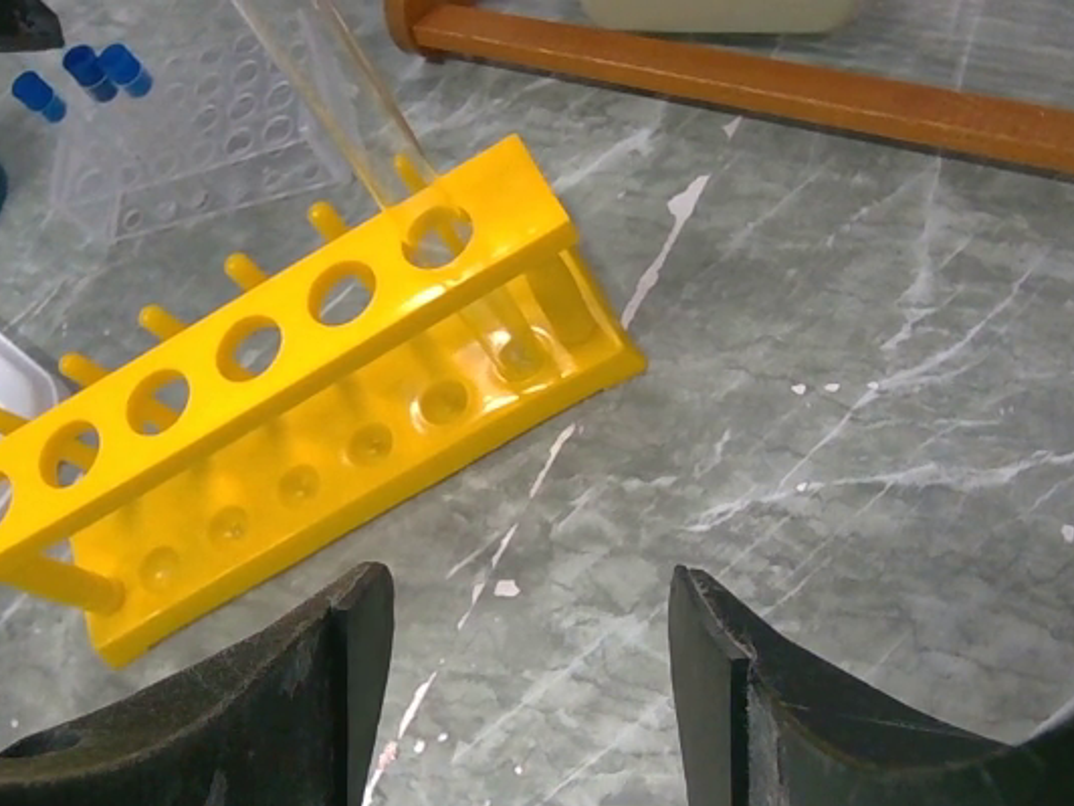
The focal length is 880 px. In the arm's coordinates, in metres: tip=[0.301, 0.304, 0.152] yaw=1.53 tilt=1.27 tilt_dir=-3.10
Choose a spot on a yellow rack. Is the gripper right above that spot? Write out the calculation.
Yellow rack: pixel (128, 463)
Going straight down, the gripper lands at: (669, 705)
Offset right in the image ≈ -0.140 m
Offset up in the image ≈ 0.060 m
Image right, in the arm's axes = (cos(yaw), sin(yaw)) = (cos(1.53), sin(1.53)) = (0.041, 0.999)
Image up, in the arm's axes = (-sin(yaw), cos(yaw)) = (-0.999, 0.041)
Move = offset right · image right + offset up · image up = -0.140 · (0.041, 0.999) + 0.060 · (-0.999, 0.041) = (-0.066, -0.137) m
Target = tip + move = (0.301, 0.304) + (-0.066, -0.137) = (0.235, 0.167) m
Distance to move = √((-0.066)² + (-0.137)²) = 0.152 m
Lined up (within 0.02 m)? 0.152 ≥ 0.02, so no
